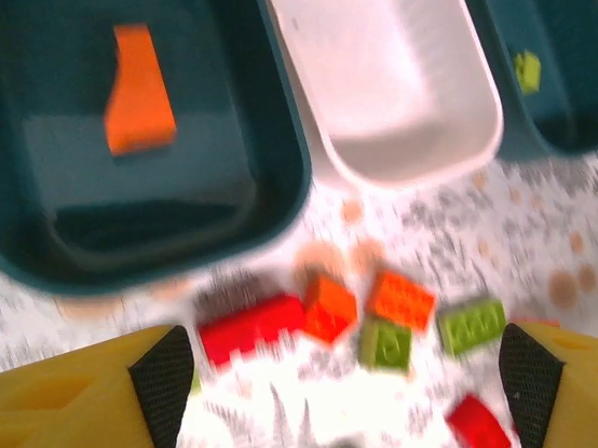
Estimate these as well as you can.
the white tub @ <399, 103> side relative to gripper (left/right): right
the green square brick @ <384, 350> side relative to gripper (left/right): right
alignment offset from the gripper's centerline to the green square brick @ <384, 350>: right by 0.031 m; down by 0.161 m
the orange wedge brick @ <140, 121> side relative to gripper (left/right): left
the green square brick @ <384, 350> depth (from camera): 0.298 m
